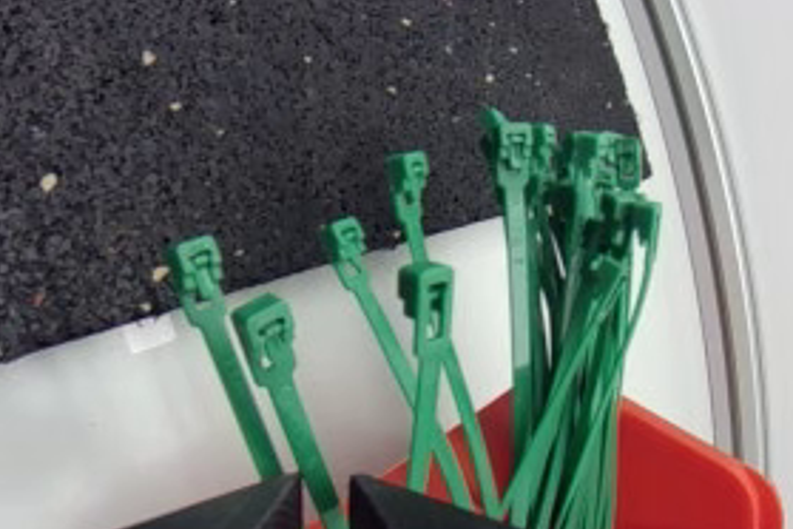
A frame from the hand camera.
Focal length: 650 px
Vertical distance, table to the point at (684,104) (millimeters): 19
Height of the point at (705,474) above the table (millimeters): 100
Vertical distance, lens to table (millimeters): 167
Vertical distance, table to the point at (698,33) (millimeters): 37
